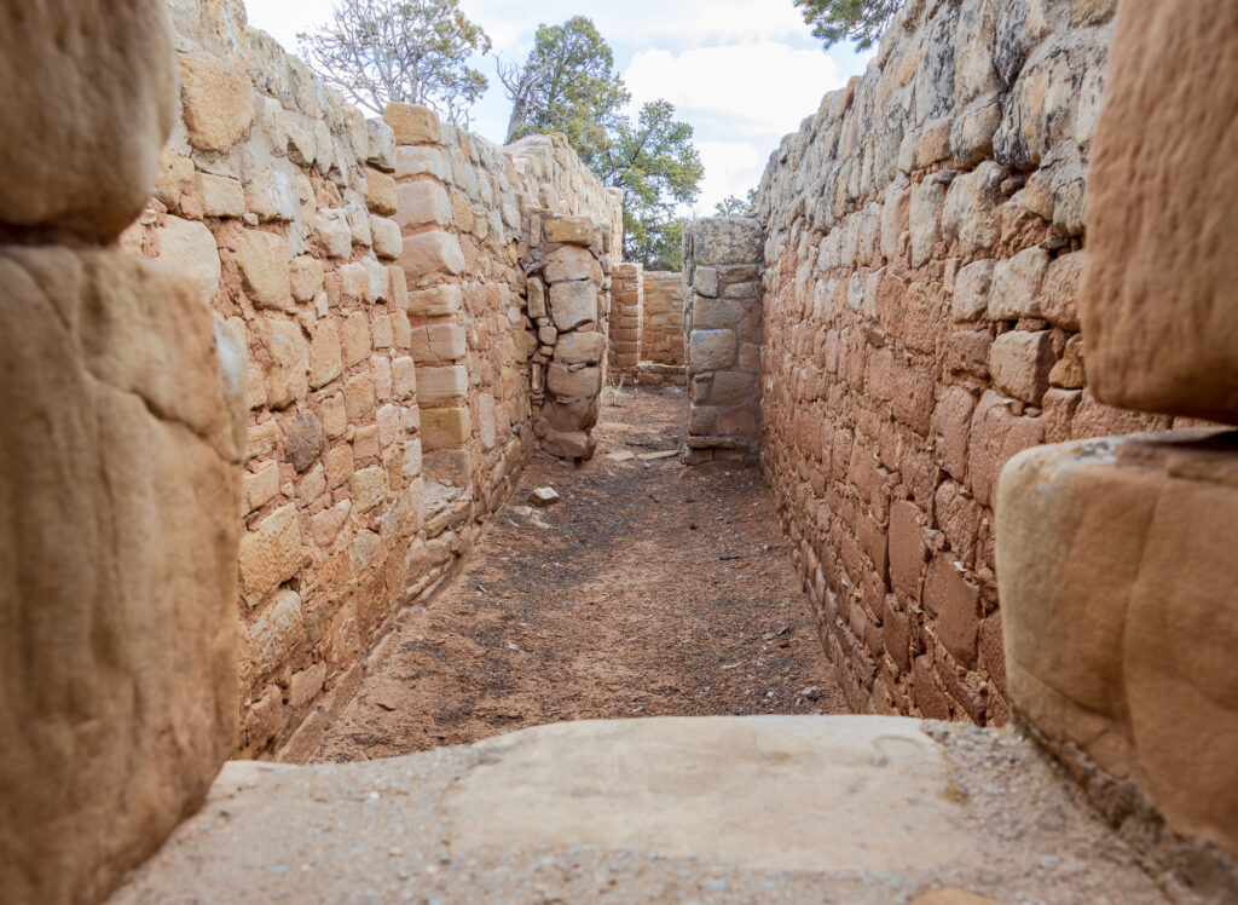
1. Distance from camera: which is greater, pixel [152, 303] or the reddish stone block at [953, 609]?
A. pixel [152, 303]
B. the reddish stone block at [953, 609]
B
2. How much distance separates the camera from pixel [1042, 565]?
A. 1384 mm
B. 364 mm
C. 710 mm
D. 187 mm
A
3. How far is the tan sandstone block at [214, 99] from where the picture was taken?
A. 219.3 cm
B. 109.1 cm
A
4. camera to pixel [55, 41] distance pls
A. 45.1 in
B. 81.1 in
A
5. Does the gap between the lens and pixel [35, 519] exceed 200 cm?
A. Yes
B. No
B
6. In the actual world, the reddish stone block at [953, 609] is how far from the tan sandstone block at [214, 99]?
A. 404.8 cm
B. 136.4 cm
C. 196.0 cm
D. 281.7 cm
C
